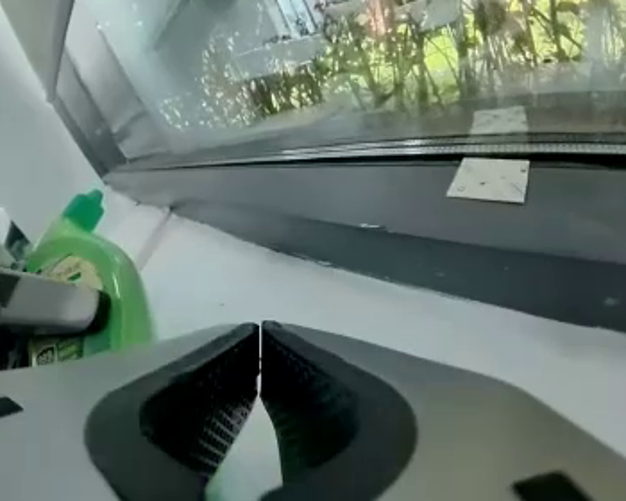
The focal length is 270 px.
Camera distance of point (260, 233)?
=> I'd estimate 0.250 m.
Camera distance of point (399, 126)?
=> I'd estimate 0.221 m.
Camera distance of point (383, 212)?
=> I'd estimate 0.163 m.
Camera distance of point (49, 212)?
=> I'd estimate 0.403 m.
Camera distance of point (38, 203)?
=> I'd estimate 0.382 m.
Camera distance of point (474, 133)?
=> I'd estimate 0.179 m.
